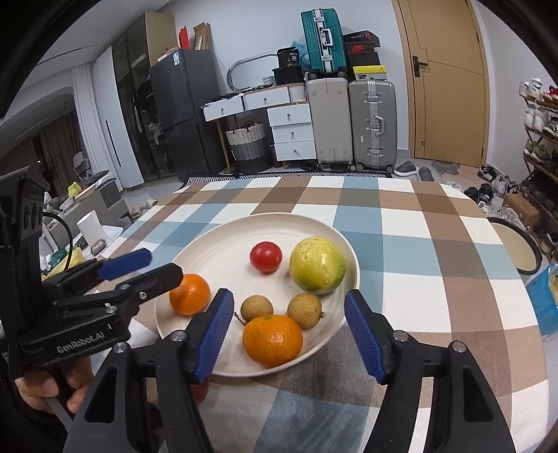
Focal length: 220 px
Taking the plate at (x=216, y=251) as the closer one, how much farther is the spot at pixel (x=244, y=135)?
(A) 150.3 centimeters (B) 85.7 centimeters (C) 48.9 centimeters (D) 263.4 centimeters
A

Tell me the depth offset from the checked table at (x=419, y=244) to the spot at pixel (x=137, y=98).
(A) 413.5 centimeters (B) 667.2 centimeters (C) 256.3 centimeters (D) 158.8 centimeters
D

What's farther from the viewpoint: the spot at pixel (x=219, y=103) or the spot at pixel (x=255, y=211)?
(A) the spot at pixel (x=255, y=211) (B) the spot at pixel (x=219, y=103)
B

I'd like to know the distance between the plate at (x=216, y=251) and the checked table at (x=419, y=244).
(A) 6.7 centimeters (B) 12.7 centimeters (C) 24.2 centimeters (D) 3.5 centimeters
C

